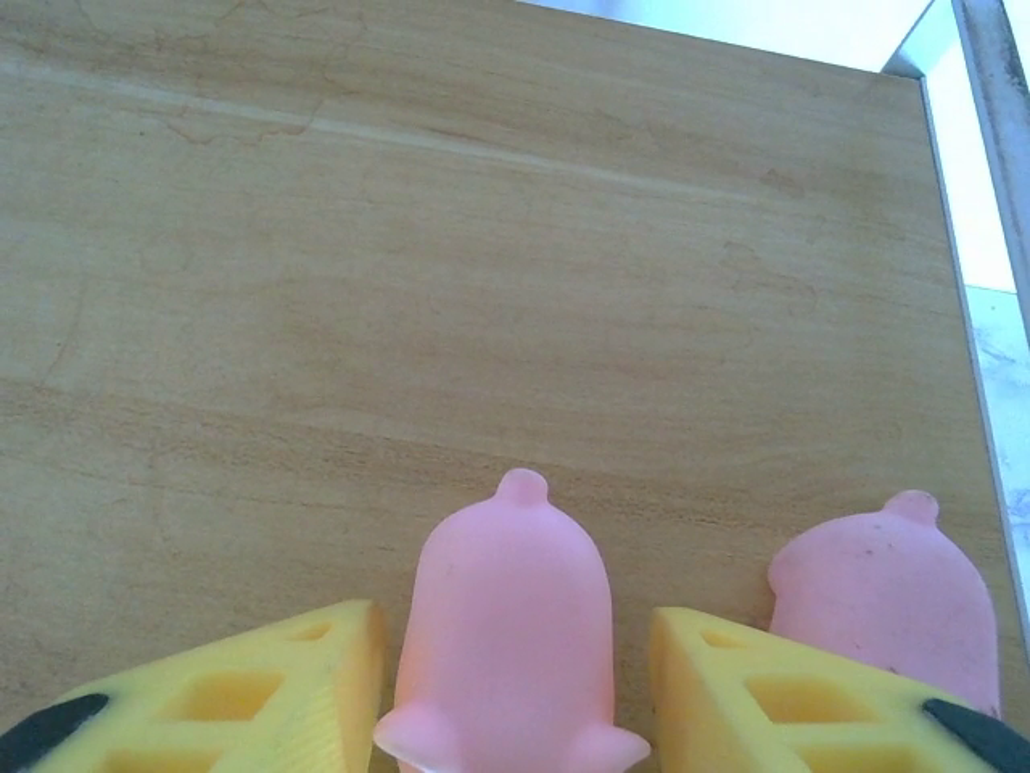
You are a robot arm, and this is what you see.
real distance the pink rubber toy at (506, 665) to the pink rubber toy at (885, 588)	5.5 centimeters
